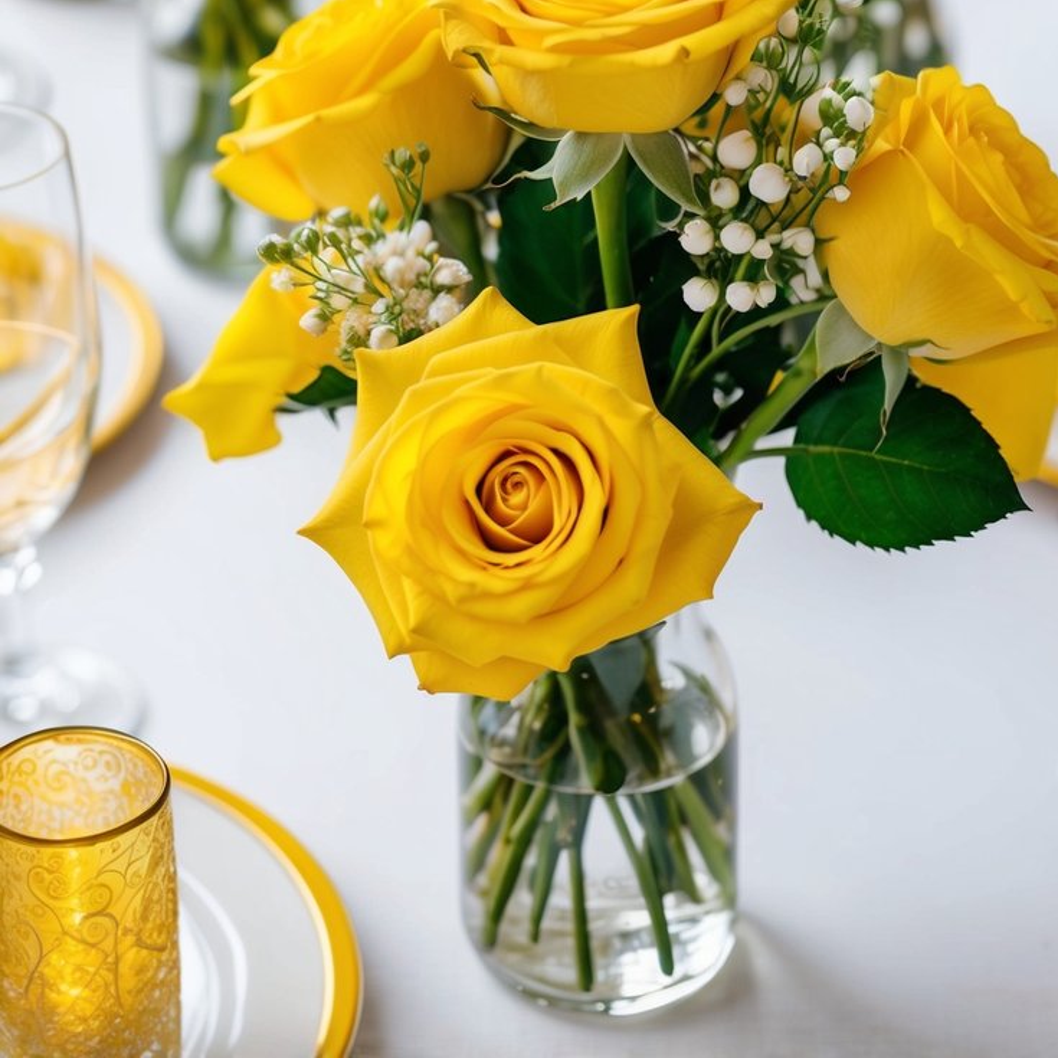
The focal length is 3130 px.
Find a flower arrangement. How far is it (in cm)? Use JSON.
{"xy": [631, 347], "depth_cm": 79.6}
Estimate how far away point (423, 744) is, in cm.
99.2
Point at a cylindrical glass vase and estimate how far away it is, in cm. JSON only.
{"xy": [212, 53], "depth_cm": 118.0}
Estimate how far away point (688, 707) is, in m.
0.898
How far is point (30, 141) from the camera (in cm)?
95.2
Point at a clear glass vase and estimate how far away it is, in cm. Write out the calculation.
Pixel: (603, 824)
Opposite edges: (573, 1006), (639, 635)
Size in pixels = √((639 − 573)² + (1006 − 635)²) = 377 px
Actual size ≈ 10.8 cm
Distance = focal length × actual size ÷ size in pixels = 3130 × 10.8 ÷ 377 = 89.7 cm
